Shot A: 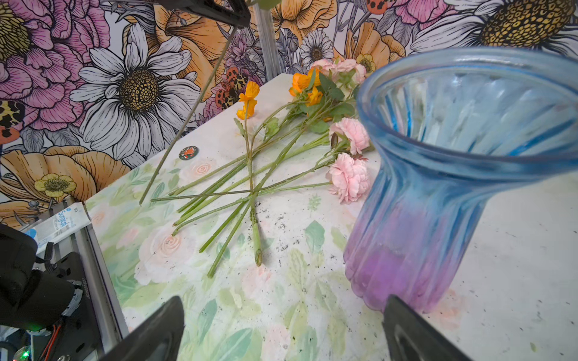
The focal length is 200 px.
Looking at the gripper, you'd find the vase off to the right in this shot.
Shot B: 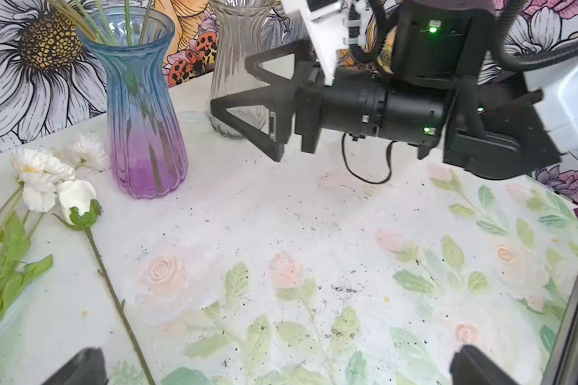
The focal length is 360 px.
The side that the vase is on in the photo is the left.
